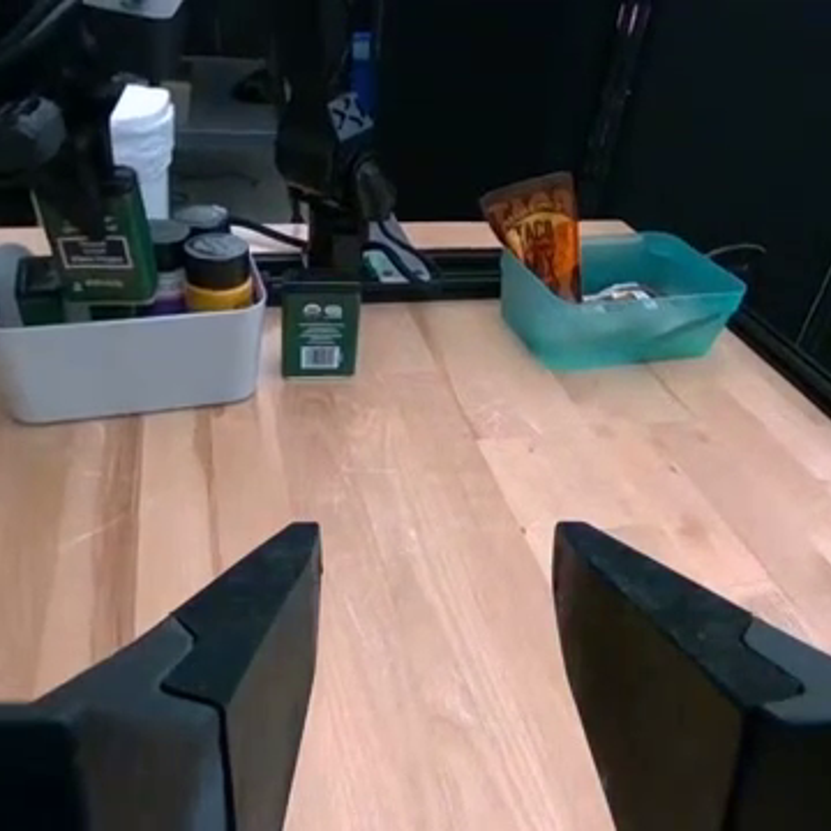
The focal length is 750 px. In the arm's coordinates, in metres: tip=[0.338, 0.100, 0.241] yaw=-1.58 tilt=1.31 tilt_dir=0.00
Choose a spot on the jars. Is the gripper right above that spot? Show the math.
Jars: at (220, 266)
Spot straight below the gripper: below the picture
Error right in the picture ≈ -0.112 m
Error up in the picture ≈ 0.388 m
Picture right, in the arm's axes = (cos(yaw), sin(yaw)) = (cos(-1.58), sin(-1.58)) = (-0.009, -1.000)
Picture up, in the arm's axes = (-sin(yaw), cos(yaw)) = (1.000, -0.009)
Move = error right * picture right + error up * picture up = -0.112 * (-0.009, -1.000) + 0.388 * (1.000, -0.009) = (0.389, 0.109) m
New position = tip + move = (0.338, 0.100) + (0.389, 0.109) = (0.727, 0.209) m
Length of the move = sqrt(0.389^2 + 0.109^2) = 0.404 m
Lined up (within 0.02 m)? 0.404 >= 0.02, so no
